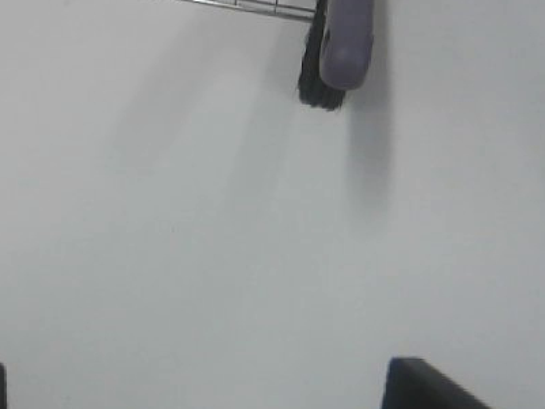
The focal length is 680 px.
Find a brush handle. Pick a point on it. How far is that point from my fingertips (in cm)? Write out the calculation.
Where the fingertips would meet: at (192, 407), depth ≈ 12.0 cm
Brush handle: at (347, 44), depth ≈ 39.6 cm
Ahead = object depth - fingertip depth = 39.6 - 12.0 = 27.6 cm
Right of the fingertips ≈ 9.0 cm
Down from the fingertips ≈ -13.9 cm
Distance = √(ahead² + right² + down²) = √(27.6² + 9.0² + (-13.9)²) = 32.2 cm
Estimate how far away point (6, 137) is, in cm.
52.5
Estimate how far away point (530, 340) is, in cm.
42.7
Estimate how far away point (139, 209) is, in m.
0.48
